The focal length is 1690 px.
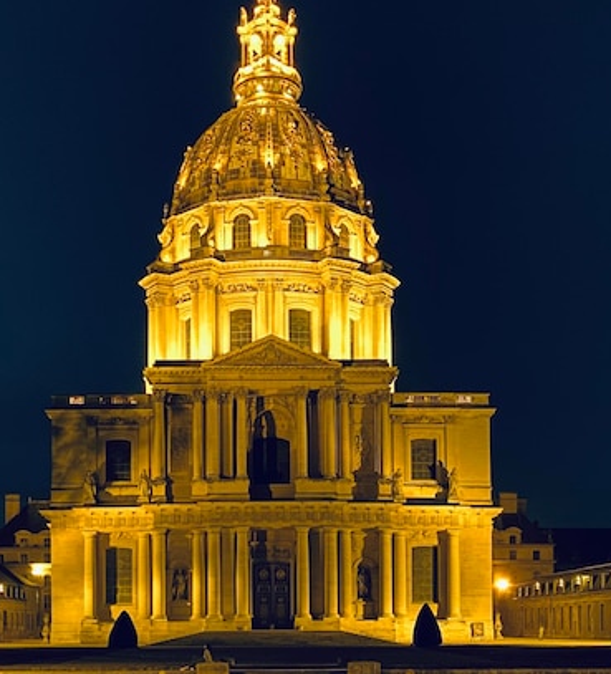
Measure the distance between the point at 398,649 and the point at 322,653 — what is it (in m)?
3.46

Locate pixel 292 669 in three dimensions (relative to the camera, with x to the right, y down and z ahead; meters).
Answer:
(-0.38, 9.41, 48.26)

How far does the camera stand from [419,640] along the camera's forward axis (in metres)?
73.4

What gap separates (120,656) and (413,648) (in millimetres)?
13947

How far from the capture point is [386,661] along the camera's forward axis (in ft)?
190

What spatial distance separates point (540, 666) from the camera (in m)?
51.2

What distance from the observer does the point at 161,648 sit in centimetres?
7495

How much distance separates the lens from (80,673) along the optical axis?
149 feet

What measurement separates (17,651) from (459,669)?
29.2 metres

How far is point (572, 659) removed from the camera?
55764 millimetres

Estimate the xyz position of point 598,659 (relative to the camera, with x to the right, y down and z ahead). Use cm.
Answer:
(947, 1042, 5521)

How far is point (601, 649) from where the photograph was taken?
65.5 metres

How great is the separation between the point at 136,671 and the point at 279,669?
14.7 feet

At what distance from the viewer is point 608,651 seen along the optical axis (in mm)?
63088

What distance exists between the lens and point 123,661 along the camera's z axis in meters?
58.6

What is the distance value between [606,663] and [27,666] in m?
17.7

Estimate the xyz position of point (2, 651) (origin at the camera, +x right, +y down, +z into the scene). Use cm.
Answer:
(-1223, 1269, 6864)

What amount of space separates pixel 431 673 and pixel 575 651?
1866 centimetres
